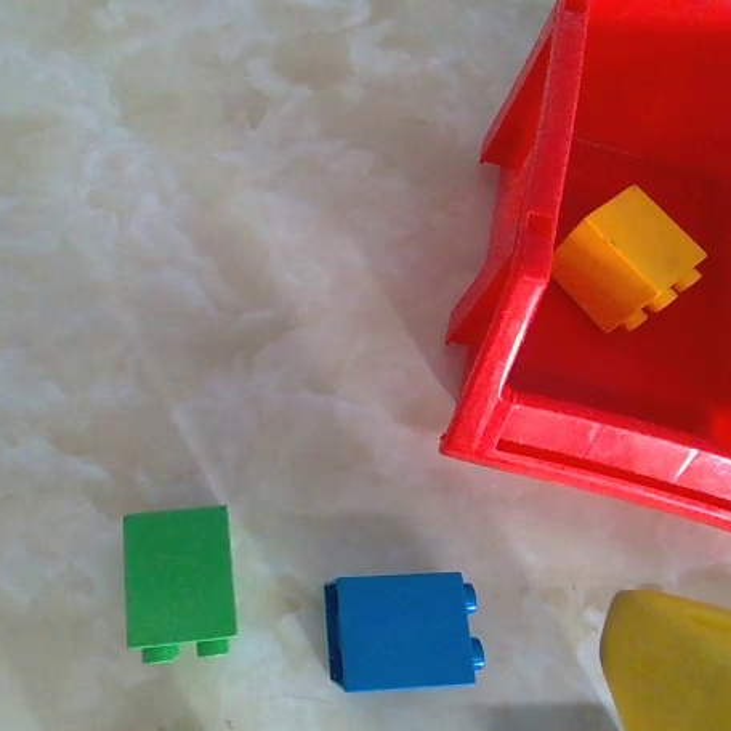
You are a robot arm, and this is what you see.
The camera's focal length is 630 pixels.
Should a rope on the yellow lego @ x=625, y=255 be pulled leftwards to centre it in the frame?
yes
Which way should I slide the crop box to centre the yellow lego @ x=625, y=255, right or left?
right
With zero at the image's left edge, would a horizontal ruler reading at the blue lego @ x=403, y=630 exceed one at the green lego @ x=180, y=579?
yes
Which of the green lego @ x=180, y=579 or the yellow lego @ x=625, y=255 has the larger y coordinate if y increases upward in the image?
the yellow lego
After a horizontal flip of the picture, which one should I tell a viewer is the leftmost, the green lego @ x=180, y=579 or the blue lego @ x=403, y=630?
the blue lego
